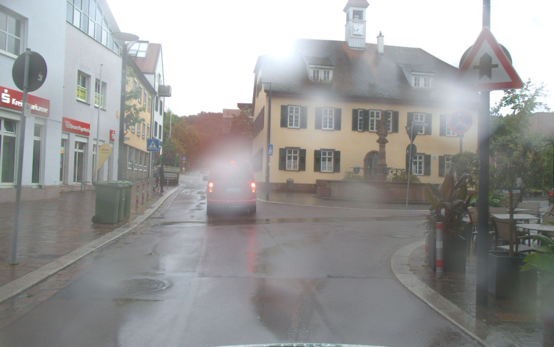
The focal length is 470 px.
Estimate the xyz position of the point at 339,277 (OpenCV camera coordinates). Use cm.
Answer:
(86, 152, 698)

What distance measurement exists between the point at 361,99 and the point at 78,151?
20.2 m

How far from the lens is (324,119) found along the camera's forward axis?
4053cm

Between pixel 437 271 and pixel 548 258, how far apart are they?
262cm

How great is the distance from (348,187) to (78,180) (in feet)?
52.0

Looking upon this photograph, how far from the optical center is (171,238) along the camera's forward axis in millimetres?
10239

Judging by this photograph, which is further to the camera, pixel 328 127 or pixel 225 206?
pixel 328 127

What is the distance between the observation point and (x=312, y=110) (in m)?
35.2

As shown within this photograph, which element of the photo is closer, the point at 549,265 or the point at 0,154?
the point at 549,265

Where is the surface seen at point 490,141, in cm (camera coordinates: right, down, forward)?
(1967, -263, 4394)

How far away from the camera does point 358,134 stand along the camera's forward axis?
117 ft

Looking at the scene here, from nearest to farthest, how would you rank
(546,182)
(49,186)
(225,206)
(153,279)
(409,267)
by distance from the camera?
(546,182), (153,279), (409,267), (225,206), (49,186)

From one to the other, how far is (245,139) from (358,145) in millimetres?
18523

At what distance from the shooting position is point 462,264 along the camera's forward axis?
23.1 feet

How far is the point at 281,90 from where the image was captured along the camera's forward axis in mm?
34482

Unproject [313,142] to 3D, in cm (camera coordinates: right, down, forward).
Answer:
(242, -206, 3520)

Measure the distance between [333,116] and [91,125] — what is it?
17.2 meters

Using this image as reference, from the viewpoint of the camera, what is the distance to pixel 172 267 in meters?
7.23

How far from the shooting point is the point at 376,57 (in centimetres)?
581

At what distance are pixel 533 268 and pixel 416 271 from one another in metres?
2.95

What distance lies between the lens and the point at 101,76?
28.8 m

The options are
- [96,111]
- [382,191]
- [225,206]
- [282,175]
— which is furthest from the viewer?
[282,175]

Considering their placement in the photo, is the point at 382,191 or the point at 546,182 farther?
the point at 382,191
